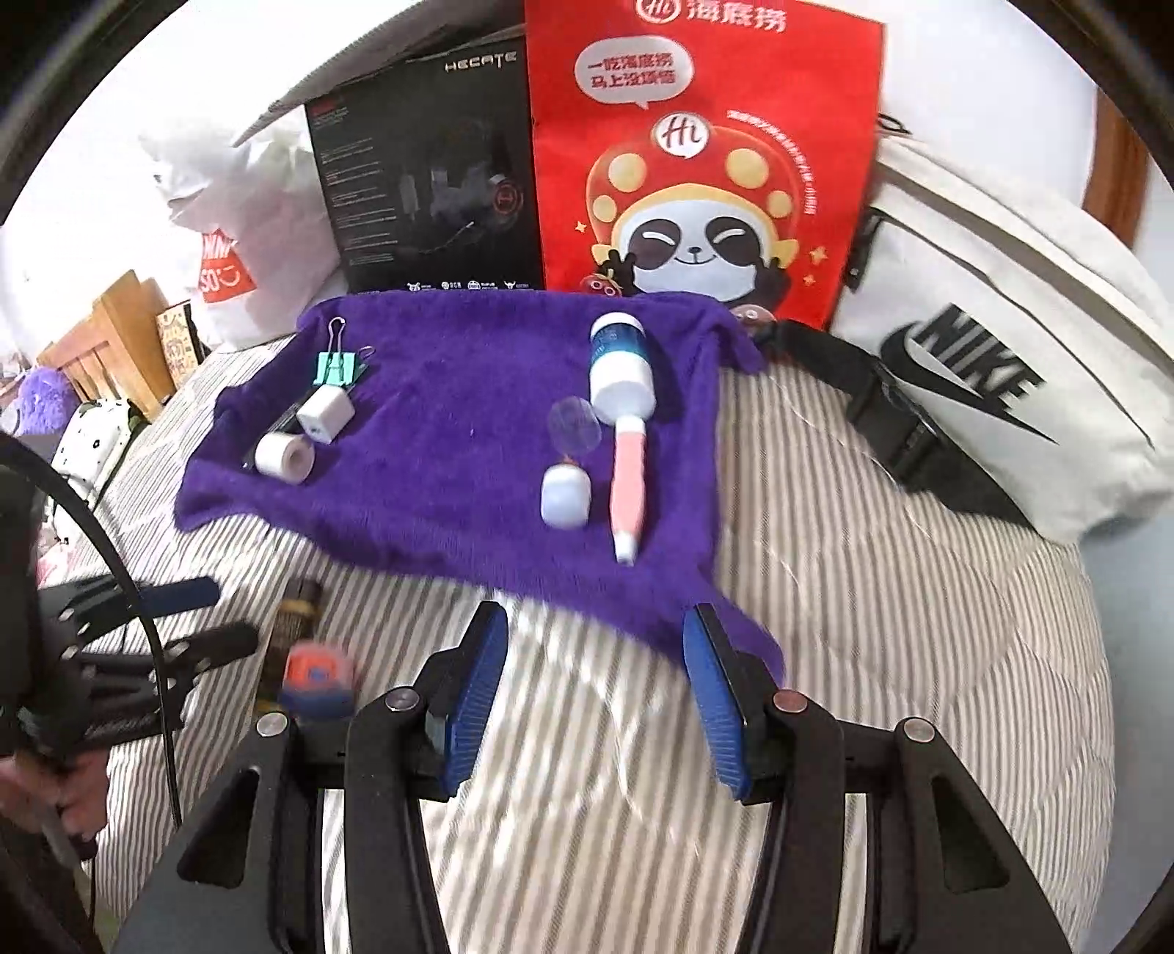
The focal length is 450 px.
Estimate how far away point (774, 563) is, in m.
0.210
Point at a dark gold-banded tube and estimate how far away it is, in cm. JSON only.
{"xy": [290, 624], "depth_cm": 18.2}
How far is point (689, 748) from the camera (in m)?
0.159
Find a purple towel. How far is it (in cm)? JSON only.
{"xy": [456, 456], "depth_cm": 25.2}
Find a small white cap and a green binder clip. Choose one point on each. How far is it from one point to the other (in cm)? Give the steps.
Small white cap: at (566, 496), depth ≈ 20.8 cm
Green binder clip: at (340, 365), depth ≈ 29.3 cm
Difference across the image ≈ 20.7 cm
Depth difference = 29.3 - 20.8 = 8.5 cm
Distance = √(difference across the image² + depth difference²) = √(20.7² + 8.5²) = 22.4 cm
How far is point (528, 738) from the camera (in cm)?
16.4
